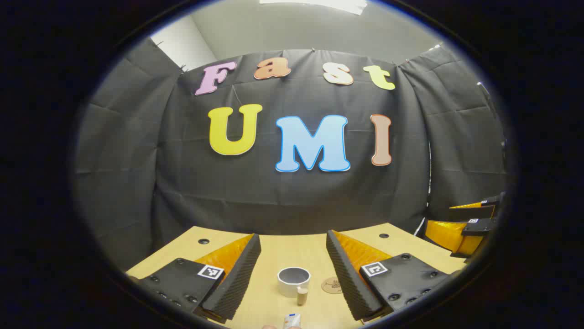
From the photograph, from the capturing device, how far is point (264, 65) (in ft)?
1.91

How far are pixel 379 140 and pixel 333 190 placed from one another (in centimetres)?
34.4

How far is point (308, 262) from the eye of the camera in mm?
409

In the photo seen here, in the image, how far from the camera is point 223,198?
24.58 inches

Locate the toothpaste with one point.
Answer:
(292, 320)

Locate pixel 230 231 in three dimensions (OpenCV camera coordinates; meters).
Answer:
(-0.307, 0.353, 0.620)

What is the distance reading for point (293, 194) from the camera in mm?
626

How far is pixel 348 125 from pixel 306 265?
66.5cm

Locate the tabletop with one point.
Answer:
(273, 251)

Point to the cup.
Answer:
(294, 280)

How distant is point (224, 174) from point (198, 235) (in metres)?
0.36

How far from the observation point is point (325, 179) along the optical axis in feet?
2.06

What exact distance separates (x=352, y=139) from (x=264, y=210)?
54.3 centimetres

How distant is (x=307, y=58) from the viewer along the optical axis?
57.9cm

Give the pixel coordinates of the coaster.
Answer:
(332,286)

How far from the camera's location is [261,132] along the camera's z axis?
62.3 centimetres

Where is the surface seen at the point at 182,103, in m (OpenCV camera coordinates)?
(-0.646, -0.440, 0.594)

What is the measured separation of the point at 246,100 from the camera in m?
0.60
